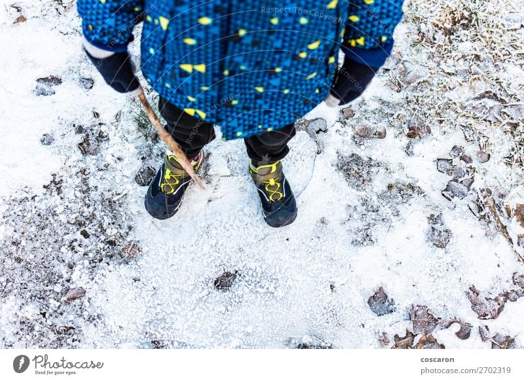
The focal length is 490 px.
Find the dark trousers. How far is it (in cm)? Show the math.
Location: (205, 135)
Endpoints: (160, 112), (288, 150)
Apparent size = √((288 − 160)² + (150 − 112)²) = 134 px
Actual size ≈ 26.0 cm
Depth = focal length × actual size ÷ apparent size = 490 × 26.0 ÷ 134 = 95.1 cm
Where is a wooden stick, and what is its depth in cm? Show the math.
Location: (169, 139)
Endpoints: (138, 95), (204, 189)
Apparent size = √((204 − 138)² + (189 − 95)²) = 115 px
Actual size ≈ 21.6 cm
Depth = focal length × actual size ÷ apparent size = 490 × 21.6 ÷ 115 = 92.0 cm
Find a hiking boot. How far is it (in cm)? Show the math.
Location: (169, 186)
Endpoints: (152, 215), (201, 150)
Apparent size = √((201 − 152)² + (215 − 150)²) = 81 px
Actual size ≈ 18.6 cm
Depth = focal length × actual size ÷ apparent size = 490 × 18.6 ÷ 81 = 112.5 cm
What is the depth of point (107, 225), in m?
1.13
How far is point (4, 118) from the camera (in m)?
1.21
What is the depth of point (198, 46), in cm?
71.1
